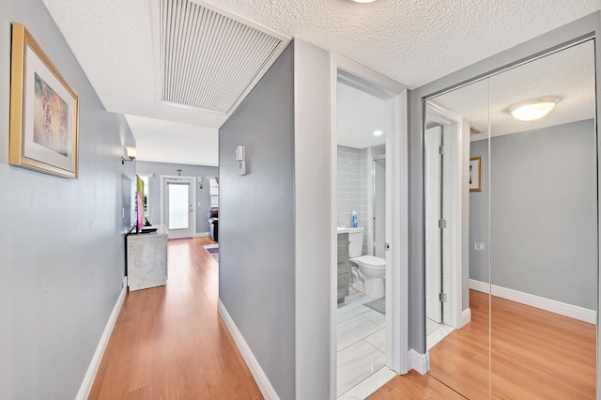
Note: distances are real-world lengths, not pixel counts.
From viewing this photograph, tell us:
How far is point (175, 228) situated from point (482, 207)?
8519mm

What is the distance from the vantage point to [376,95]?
178cm

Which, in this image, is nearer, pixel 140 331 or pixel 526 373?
pixel 526 373

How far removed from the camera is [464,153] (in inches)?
65.9

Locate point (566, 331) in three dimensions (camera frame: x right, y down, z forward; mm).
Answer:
(1473, 730, 1230)

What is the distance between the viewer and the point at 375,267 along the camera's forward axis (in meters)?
2.97

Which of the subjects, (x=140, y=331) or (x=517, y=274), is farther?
(x=140, y=331)

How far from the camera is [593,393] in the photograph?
3.57 feet

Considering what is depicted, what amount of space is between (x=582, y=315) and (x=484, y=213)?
0.68 meters

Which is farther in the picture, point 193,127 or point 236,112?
point 193,127

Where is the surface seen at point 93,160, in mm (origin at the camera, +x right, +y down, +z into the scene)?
(-1740, -335, 1868)

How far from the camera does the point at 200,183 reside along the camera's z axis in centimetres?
813

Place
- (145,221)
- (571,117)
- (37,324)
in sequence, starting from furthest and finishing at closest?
(145,221) → (571,117) → (37,324)

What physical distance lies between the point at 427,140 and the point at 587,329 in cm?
139

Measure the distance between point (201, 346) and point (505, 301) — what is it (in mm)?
2510

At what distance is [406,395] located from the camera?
1564mm

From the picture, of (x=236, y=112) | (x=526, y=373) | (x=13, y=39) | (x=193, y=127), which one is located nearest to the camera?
(x=13, y=39)

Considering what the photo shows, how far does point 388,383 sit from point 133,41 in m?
2.88

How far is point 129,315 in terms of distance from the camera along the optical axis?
8.87 feet

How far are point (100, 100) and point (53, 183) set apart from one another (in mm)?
1407

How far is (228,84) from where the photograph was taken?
71.2 inches

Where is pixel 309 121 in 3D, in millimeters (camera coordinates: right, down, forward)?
(52, -454, 1288)

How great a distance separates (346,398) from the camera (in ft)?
5.09
